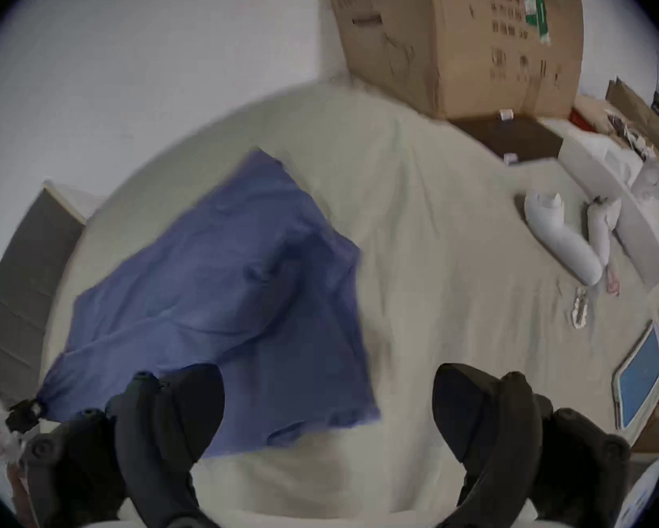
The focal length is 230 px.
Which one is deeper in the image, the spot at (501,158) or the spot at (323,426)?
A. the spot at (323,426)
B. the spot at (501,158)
B
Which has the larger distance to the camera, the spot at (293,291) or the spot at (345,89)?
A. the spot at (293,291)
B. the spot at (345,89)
B
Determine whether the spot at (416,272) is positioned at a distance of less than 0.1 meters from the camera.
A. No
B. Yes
A
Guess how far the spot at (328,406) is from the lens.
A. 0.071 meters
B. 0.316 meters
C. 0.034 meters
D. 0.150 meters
D
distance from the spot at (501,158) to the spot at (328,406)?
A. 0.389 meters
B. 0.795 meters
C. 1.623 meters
A
